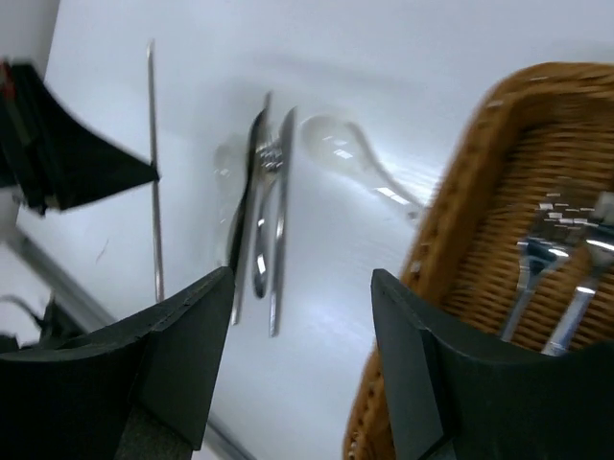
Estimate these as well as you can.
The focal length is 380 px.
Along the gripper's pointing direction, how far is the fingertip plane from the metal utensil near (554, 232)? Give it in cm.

6.6 centimetres.

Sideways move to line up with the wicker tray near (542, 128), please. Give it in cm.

Right 14.8 centimetres.

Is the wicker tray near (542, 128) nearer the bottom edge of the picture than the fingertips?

No.

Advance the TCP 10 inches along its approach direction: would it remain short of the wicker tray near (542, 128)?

No.

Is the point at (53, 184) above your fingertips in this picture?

Yes.

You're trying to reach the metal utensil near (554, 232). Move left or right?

Right.

